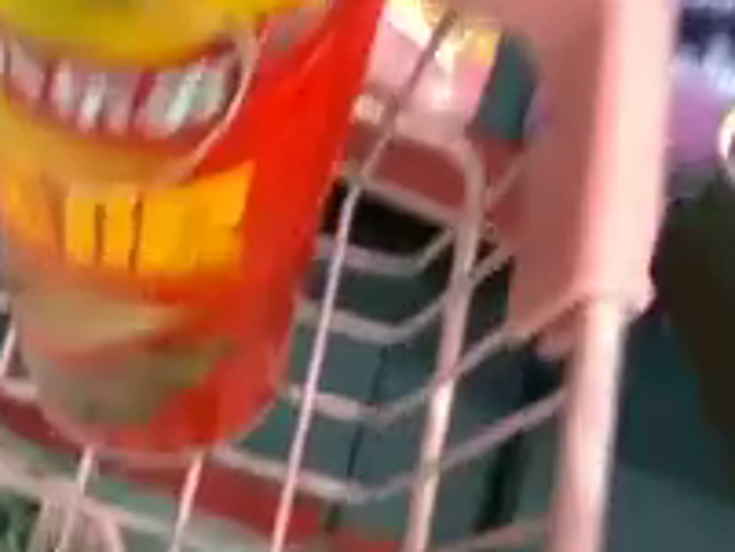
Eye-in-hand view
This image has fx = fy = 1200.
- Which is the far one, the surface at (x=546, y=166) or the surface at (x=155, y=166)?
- The surface at (x=546, y=166)
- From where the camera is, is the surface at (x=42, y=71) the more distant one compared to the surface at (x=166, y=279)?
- No
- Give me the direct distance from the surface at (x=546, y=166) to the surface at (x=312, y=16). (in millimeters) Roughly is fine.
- 97 millimeters
